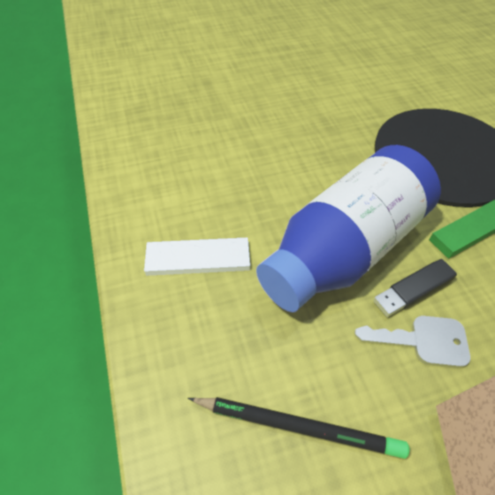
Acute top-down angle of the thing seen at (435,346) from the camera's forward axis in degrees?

84

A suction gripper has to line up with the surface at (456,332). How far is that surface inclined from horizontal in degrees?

0

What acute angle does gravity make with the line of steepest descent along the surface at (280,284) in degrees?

0

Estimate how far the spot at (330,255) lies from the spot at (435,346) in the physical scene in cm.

8

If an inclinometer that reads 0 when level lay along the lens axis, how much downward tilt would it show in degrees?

54

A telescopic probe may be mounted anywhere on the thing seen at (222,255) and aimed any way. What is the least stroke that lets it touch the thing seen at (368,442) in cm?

7

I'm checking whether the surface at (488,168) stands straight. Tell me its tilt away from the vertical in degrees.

90

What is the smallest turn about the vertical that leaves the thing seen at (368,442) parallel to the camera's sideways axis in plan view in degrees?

13

